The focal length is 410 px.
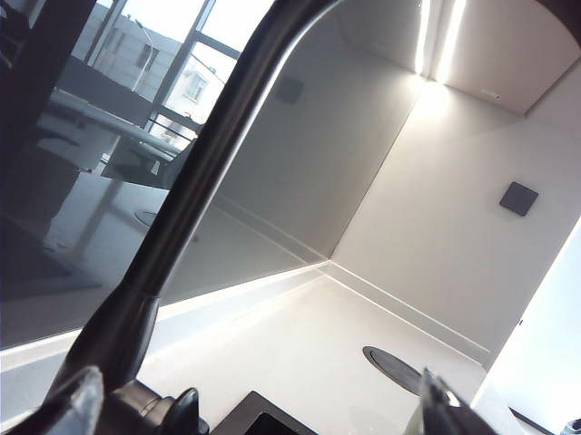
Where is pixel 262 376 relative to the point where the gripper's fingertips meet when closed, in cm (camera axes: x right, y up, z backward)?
(-3.6, -16.4, -43.3)

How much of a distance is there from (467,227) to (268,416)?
93.6cm

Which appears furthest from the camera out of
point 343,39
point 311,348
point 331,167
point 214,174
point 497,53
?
point 497,53

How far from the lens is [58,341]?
31.9 cm

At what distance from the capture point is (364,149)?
101.7 cm

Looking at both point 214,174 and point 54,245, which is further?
point 54,245

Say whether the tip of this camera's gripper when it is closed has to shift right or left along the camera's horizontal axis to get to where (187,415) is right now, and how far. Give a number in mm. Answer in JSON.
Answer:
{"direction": "left", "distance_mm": 40}

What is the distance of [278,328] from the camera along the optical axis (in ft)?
2.36

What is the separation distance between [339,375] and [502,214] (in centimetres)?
77.3

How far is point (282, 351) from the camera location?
0.63m

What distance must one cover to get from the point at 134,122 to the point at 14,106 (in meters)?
0.09

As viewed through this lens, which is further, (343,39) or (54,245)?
(343,39)

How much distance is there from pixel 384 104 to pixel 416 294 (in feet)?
1.88

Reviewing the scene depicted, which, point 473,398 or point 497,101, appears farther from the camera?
point 497,101

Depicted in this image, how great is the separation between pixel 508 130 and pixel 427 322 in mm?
599

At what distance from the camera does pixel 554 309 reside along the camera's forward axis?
1574 mm

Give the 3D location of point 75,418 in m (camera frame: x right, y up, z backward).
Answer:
(-0.047, -0.042, -0.088)

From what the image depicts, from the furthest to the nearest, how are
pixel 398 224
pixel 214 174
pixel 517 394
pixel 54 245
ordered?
pixel 517 394 > pixel 398 224 > pixel 54 245 > pixel 214 174

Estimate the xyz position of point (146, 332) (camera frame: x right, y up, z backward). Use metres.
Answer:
(-0.087, -0.065, -0.237)

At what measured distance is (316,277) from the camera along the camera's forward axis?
1240 mm

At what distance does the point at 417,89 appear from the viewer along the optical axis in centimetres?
123.9

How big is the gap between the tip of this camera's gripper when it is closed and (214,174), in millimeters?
153

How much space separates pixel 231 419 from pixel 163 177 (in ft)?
0.80

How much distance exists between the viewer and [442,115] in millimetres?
1232

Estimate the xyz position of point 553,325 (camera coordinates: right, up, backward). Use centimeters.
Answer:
(97.2, -40.9, -157.8)

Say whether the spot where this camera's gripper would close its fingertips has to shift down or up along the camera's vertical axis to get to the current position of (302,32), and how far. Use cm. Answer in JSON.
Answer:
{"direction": "up", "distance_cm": 14.2}

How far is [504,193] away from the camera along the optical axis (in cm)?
117.1
